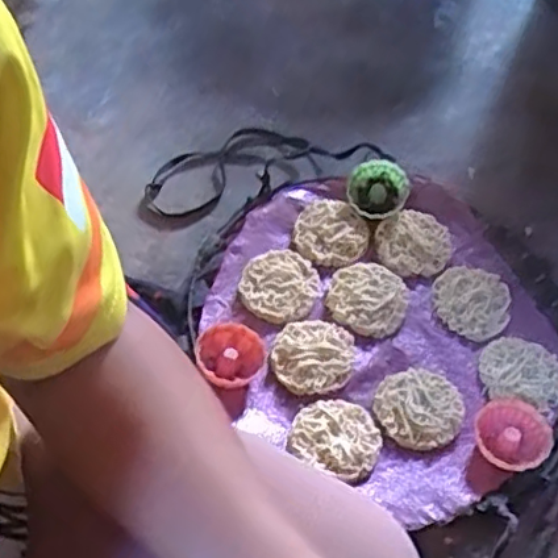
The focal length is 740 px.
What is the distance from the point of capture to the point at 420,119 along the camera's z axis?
0.968 metres

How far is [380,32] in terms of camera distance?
39.81 inches

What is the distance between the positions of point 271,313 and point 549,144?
0.372 meters

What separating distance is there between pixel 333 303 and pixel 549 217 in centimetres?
24.7

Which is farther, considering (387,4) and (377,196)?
(387,4)

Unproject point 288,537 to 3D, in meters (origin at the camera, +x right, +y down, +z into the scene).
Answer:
(0.005, 0.119, 0.341)

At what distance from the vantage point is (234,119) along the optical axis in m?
0.838

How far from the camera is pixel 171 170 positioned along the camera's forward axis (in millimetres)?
784

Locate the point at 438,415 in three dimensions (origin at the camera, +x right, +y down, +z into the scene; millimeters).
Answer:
(138, 118, 642)

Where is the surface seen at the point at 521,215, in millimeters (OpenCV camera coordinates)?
(251, -66, 772)

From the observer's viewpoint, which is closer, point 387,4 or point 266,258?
point 266,258

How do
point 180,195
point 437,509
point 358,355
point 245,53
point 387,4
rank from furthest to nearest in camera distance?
1. point 387,4
2. point 245,53
3. point 180,195
4. point 358,355
5. point 437,509

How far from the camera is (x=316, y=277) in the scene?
72.7 cm

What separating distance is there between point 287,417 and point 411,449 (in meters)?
0.108

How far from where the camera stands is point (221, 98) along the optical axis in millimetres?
844

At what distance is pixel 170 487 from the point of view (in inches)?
13.60

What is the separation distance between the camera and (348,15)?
3.442 ft

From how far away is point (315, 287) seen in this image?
28.31 inches

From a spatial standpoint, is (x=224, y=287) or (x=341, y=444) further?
(x=224, y=287)

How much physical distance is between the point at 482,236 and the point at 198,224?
11.43 inches

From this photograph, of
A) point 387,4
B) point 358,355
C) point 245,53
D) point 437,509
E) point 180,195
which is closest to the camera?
point 437,509

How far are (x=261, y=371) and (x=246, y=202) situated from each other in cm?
20.2

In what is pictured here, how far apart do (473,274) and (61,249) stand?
51.1 centimetres
